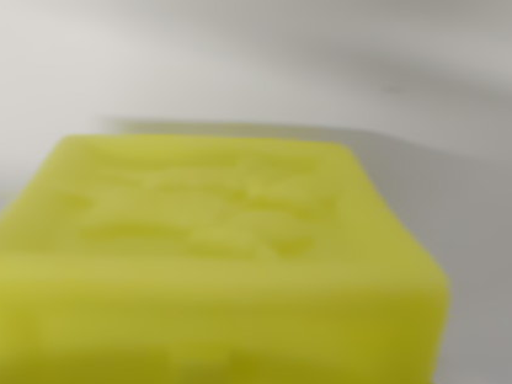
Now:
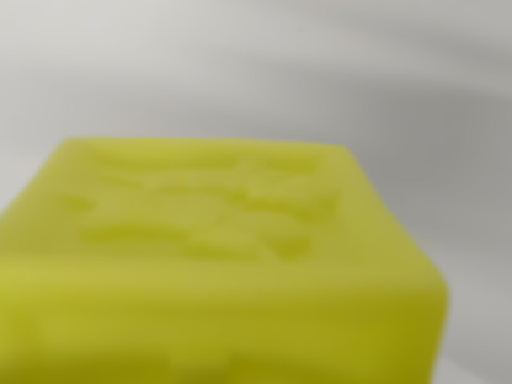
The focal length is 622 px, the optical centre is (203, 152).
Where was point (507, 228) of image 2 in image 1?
out of view
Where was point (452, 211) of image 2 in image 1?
out of view
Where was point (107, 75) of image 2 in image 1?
[13, 178]
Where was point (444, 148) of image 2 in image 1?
out of view
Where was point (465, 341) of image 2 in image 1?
out of view
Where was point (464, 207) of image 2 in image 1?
out of view
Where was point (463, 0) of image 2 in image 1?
out of view
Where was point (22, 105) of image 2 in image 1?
out of view
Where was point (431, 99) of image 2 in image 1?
out of view
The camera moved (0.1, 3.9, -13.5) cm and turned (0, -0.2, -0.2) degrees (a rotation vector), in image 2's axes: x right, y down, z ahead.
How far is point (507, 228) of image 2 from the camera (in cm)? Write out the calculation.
Same point in image 1: out of view, so can't triangulate
Estimated depth ~ 29.0 cm
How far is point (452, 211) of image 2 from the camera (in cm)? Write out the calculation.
Same point in image 1: out of view, so can't triangulate
Estimated depth ~ 28.8 cm
